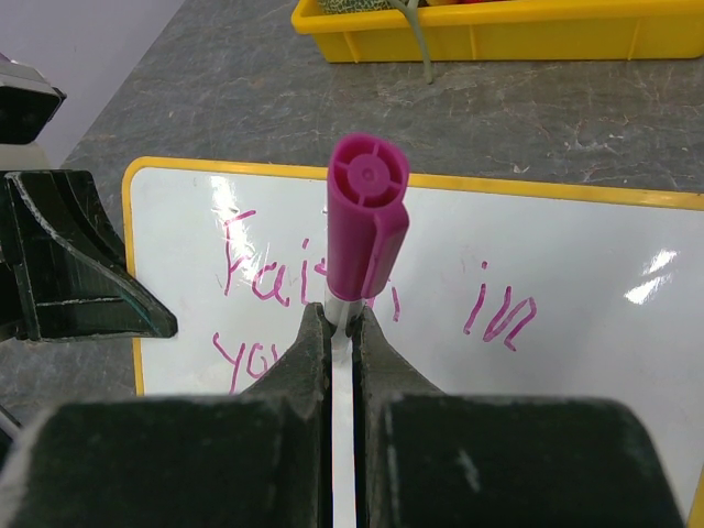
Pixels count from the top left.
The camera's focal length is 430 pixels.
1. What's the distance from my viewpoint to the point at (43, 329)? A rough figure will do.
around 25 cm
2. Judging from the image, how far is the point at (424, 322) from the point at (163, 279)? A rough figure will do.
around 15 cm
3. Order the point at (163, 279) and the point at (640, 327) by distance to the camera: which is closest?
the point at (640, 327)
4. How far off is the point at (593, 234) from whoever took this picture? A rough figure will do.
around 16 cm
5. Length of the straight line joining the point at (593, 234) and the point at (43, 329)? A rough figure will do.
around 29 cm
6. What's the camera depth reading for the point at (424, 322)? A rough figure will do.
around 19 cm
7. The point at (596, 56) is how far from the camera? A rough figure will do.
around 36 cm
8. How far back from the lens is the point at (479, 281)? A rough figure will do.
around 18 cm
